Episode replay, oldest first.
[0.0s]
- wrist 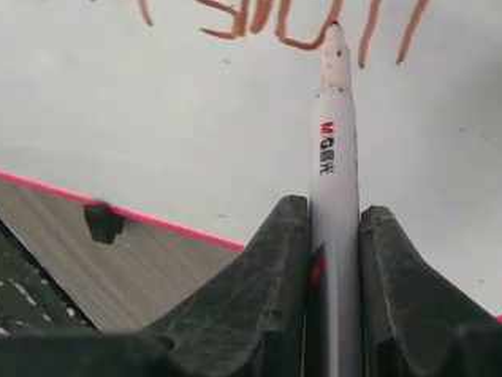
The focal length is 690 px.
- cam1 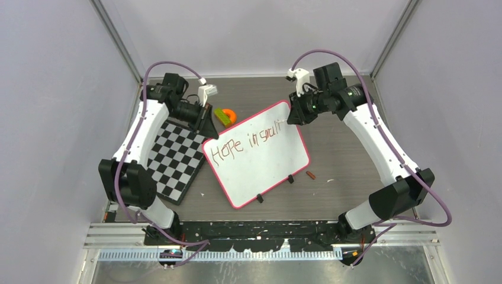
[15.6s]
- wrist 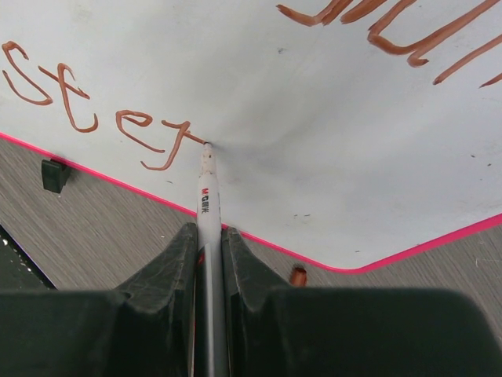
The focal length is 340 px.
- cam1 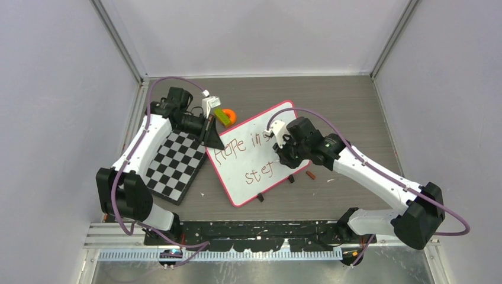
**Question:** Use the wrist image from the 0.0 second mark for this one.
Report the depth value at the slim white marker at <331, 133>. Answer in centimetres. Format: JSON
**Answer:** {"value_cm": 14.5}

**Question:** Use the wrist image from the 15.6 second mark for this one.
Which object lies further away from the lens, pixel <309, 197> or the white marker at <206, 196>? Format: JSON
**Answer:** {"value": "pixel <309, 197>"}

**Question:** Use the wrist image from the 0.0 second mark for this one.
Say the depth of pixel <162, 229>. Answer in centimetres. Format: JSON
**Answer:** {"value_cm": 45.3}

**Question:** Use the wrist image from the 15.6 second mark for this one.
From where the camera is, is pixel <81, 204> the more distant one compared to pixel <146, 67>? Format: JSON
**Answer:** {"value": true}

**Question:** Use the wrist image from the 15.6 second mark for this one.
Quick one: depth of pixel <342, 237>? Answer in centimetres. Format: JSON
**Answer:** {"value_cm": 23.2}

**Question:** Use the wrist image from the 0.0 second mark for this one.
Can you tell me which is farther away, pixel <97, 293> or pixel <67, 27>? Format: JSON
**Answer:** {"value": "pixel <97, 293>"}

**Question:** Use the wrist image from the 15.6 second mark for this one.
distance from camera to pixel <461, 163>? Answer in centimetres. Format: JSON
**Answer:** {"value_cm": 15.2}

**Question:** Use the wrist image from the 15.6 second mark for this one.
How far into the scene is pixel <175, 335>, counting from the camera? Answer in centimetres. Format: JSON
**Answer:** {"value_cm": 6.7}

